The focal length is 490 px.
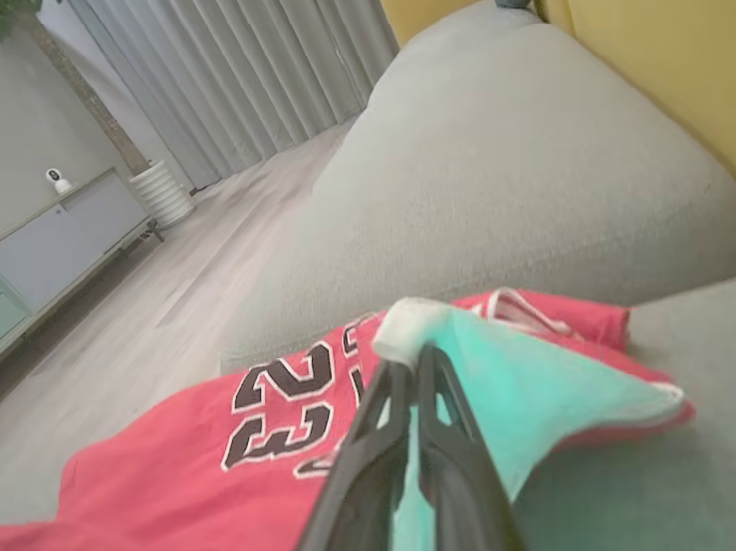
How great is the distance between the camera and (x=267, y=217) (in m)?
2.444

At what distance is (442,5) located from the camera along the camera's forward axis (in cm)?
238.0

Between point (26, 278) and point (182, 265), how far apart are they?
0.658 meters

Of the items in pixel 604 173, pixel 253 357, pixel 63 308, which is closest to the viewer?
pixel 604 173

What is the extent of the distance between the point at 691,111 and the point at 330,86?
337.1 centimetres

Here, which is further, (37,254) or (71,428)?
(37,254)

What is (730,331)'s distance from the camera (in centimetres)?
20.9

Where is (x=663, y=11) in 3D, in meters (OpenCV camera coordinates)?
(0.312, -0.280, 0.516)

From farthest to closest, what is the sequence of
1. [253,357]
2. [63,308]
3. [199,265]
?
[63,308] → [199,265] → [253,357]

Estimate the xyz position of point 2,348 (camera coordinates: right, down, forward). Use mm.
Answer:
(-1516, 307, 2113)

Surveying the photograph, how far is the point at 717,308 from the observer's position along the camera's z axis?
229 mm

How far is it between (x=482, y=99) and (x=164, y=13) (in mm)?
3460

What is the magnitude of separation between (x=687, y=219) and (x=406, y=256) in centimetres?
24.6

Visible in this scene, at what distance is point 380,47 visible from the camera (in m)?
3.435

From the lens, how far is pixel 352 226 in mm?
592

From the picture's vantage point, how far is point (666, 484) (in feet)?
0.521

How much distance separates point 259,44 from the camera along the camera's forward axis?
3.546m

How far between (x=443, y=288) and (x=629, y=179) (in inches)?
7.46

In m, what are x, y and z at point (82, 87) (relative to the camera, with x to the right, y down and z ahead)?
(-1.724, -1.135, 3.208)

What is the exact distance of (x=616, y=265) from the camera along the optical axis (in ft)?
1.278

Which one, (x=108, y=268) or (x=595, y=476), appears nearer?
(x=595, y=476)

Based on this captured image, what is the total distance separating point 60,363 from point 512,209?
2178 millimetres
